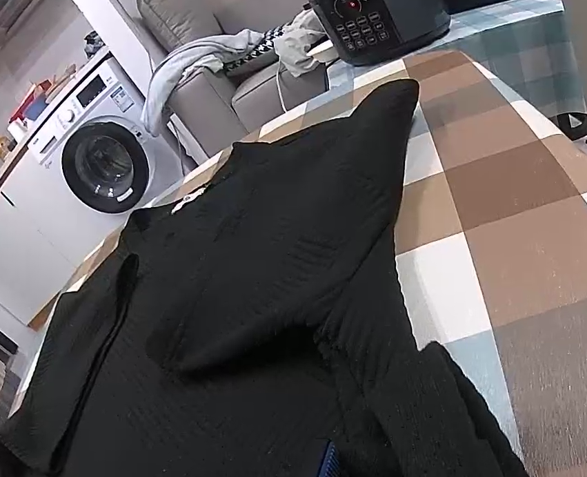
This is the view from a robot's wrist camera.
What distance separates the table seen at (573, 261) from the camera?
Roughly 15.7 cm from the viewpoint.
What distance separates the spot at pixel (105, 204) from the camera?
Roughly 218.1 cm from the viewpoint.
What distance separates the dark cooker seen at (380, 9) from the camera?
Roughly 83.2 cm from the viewpoint.
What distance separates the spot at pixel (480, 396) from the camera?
Roughly 13.2 cm from the viewpoint.
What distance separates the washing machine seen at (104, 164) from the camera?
Roughly 215.2 cm from the viewpoint.
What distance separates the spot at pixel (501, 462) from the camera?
Roughly 10.8 cm from the viewpoint.
